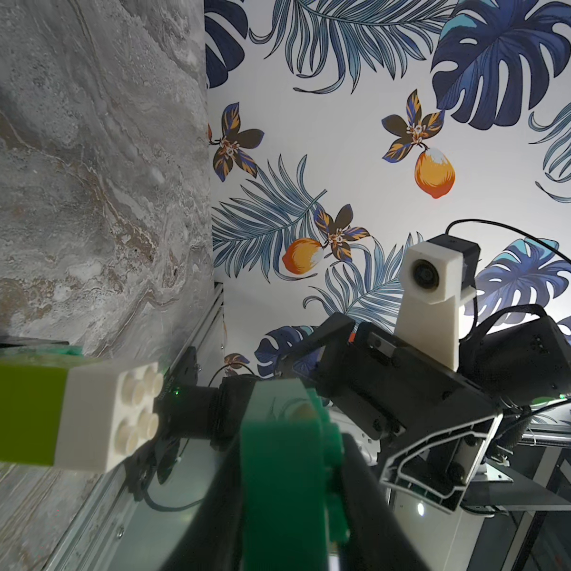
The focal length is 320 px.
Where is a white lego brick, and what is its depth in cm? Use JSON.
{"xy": [110, 421], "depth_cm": 11.2}
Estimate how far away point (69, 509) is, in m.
0.27
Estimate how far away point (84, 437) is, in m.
0.11
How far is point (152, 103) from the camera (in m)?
0.35
